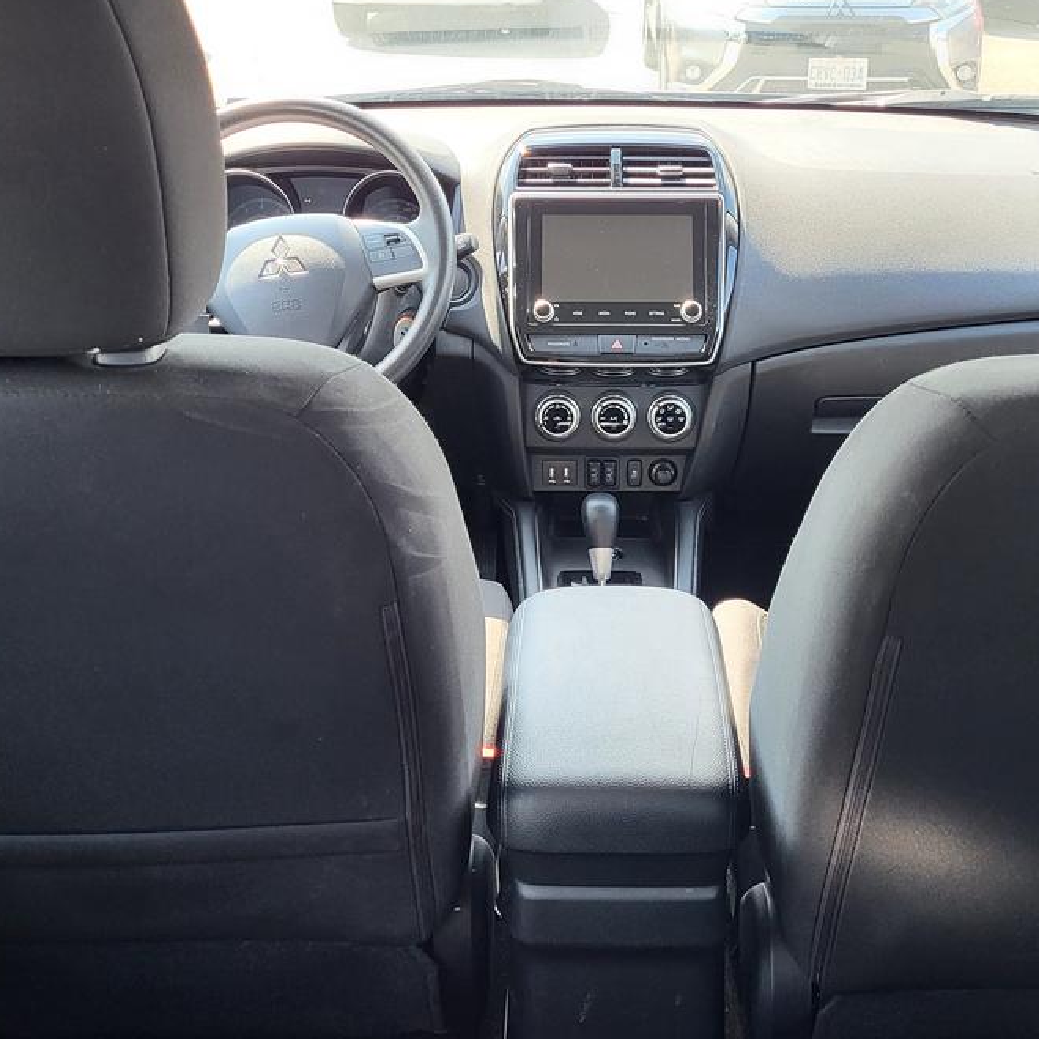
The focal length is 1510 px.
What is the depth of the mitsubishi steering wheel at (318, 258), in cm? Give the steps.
Edges: (336, 100), (336, 351)
Physical size ≈ 28.1 cm
Size in pixels = 351 - 100 = 251 px
Depth = focal length · physical size / size in pixels = 1510 · 28.1 / 251 = 169.0 cm
